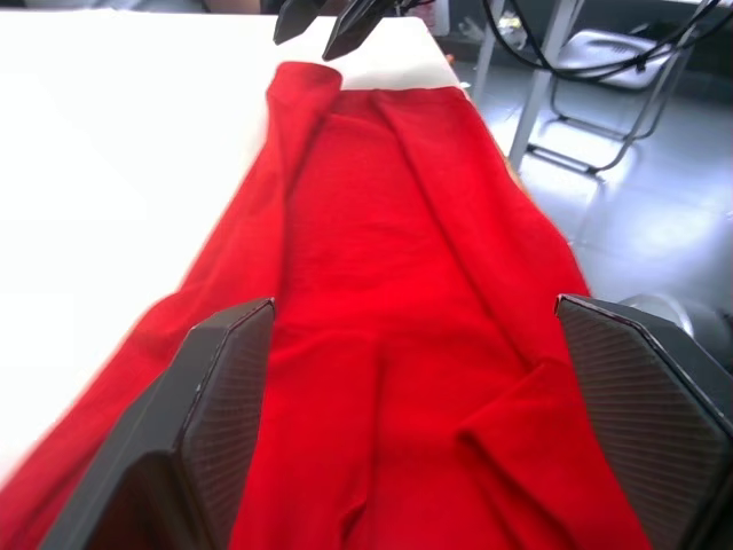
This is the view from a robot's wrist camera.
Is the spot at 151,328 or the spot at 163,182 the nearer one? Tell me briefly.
The spot at 151,328.
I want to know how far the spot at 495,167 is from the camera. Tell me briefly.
30.8 cm, roughly.
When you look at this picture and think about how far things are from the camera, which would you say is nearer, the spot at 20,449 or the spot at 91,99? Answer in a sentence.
The spot at 20,449 is nearer.
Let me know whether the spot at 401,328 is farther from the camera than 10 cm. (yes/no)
Yes.
